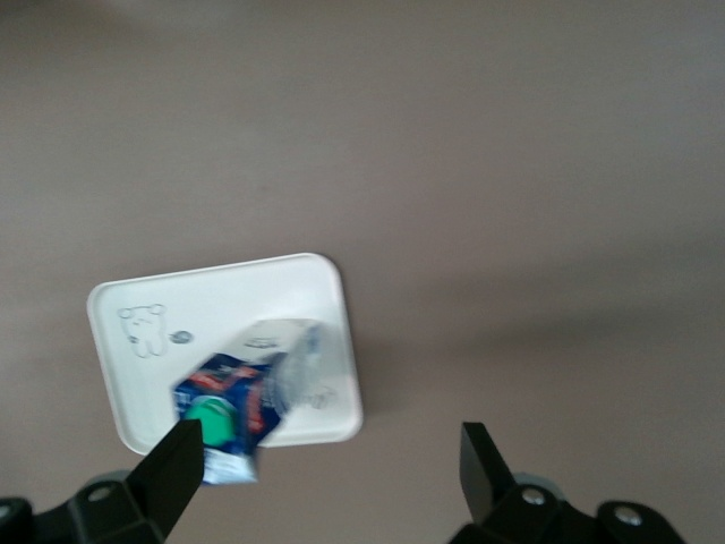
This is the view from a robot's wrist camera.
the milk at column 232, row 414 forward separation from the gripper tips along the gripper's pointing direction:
13 cm
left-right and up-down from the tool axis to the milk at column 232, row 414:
8 cm left, 5 cm down
